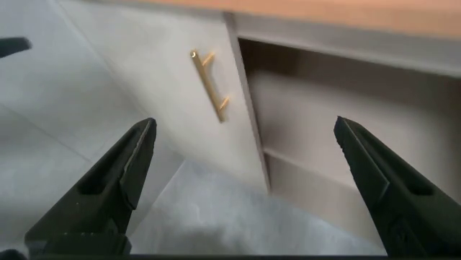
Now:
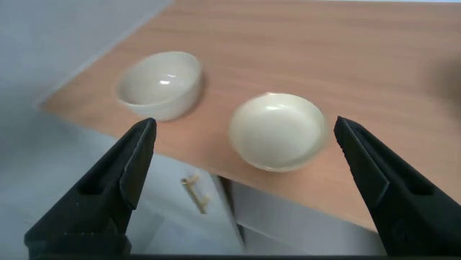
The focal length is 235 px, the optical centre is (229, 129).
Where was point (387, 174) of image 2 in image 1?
on the gripper
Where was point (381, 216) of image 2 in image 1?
on the gripper
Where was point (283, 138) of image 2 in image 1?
out of view
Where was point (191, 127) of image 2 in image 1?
out of view
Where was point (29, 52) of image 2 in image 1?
out of view
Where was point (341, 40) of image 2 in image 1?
out of view
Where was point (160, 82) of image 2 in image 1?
out of view
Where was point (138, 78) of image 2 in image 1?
out of view
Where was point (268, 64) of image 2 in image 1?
out of view
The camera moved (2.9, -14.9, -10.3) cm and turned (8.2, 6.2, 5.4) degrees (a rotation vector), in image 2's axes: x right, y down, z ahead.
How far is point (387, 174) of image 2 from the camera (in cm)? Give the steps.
Match in image 1: it moves with the camera, so can't triangulate
Estimated depth ≈ 9.1 cm
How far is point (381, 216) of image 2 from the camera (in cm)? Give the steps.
Match in image 1: it moves with the camera, so can't triangulate
Estimated depth ≈ 9.1 cm
